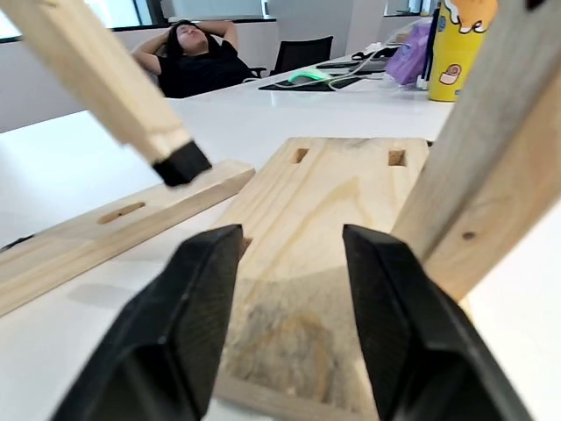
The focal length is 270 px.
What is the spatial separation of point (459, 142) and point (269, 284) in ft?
0.293

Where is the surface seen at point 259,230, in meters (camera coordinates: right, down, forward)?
(-0.014, 0.004, 0.159)

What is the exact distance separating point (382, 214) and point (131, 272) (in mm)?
159

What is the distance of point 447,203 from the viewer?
0.242 feet

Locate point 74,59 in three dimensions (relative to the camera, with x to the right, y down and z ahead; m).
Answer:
(-0.086, -0.067, 0.108)

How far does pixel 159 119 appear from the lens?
0.129m

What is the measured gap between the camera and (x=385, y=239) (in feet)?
0.259

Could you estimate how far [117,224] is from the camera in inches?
7.06

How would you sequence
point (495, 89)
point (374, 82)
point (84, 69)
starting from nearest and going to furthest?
point (495, 89) < point (84, 69) < point (374, 82)

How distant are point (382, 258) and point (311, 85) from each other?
75.4cm

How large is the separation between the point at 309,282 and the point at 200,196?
0.429 ft

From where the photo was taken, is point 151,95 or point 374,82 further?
point 374,82

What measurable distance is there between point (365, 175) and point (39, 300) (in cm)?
22.3

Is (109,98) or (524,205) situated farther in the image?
(109,98)

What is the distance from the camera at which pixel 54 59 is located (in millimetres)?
108

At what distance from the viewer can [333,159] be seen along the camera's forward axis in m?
0.230

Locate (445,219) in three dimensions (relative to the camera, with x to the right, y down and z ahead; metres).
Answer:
(0.044, -0.001, 0.072)

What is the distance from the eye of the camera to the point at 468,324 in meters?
0.055

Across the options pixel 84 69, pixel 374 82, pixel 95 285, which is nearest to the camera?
pixel 84 69

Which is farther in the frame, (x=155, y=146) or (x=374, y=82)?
(x=374, y=82)

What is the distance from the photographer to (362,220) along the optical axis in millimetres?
154

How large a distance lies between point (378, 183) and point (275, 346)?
0.444 ft

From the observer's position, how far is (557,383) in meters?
0.098
